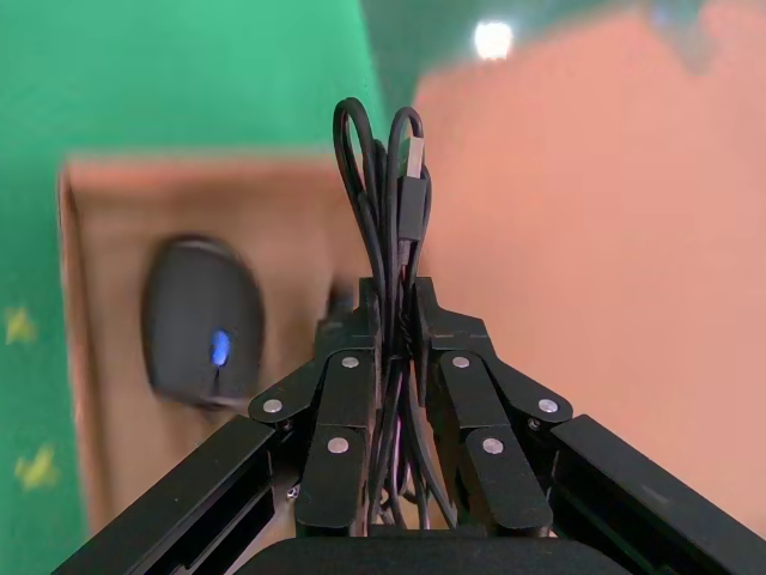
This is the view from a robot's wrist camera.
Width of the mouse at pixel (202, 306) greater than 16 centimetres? no
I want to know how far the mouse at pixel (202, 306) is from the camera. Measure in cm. 29.5 centimetres
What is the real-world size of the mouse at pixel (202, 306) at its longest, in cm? 9.7 centimetres
